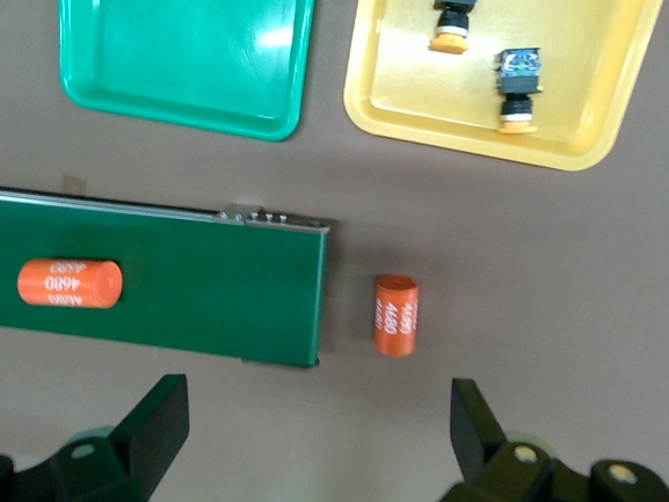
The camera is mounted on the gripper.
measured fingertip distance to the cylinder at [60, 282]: 387mm
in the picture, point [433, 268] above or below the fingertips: above
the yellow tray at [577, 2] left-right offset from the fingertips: right 227mm
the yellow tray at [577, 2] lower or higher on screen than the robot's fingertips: higher
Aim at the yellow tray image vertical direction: up
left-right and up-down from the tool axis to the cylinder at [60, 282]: left 273mm; down 27mm
